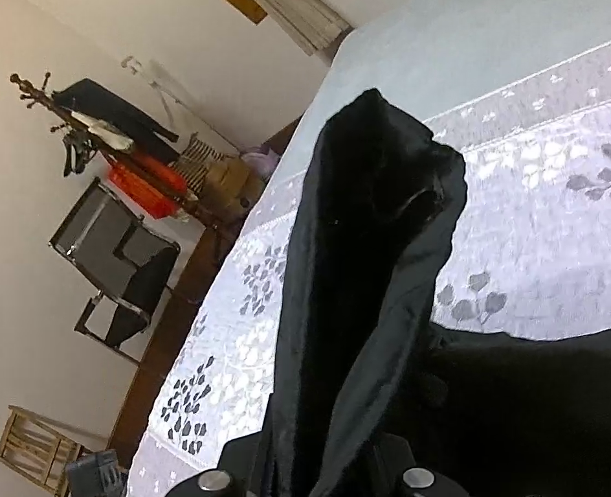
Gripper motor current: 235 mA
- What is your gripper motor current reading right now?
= My gripper motor current reads 235 mA.
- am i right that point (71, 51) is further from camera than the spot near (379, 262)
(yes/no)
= yes
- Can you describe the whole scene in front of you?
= I'm looking at a bedroom, tilted to one side, with a piece of black fabric held up over a bed with a pale leaf-patterned cover. In the background, a black chair with a metal frame stands near a wooden coat rack hung with clothes. The walls are plain and light-coloured.
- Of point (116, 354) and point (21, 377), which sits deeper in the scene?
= point (116, 354)
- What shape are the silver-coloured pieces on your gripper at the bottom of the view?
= They look round, like small discs.
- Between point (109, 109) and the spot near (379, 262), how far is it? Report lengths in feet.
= 6.8
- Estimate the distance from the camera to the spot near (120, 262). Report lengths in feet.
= 5.5
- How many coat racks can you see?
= Just one.
